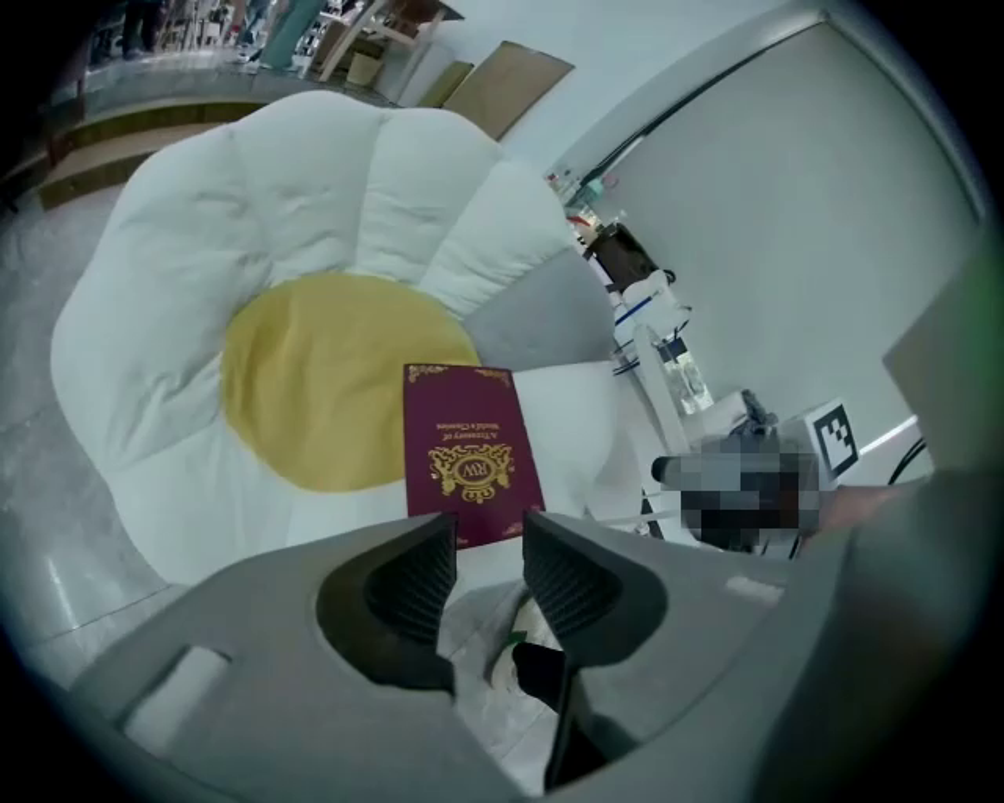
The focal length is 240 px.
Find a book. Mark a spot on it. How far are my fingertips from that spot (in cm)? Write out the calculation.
Where the fingertips would meet: at (516, 507), depth ≈ 11.0 cm
Book: at (466, 457), depth ≈ 25.7 cm
Ahead = object depth − fingertip depth = 25.7 − 11.0 = 14.7 cm
Right of the fingertips ≈ -4.5 cm
Down from the fingertips ≈ 1.1 cm
Total distance = √(ahead² + right² + down²) = √(14.7² + (-4.5)² + 1.1²) = 15.4 cm
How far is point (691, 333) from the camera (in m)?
0.855
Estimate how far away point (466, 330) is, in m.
0.462
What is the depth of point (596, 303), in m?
0.470
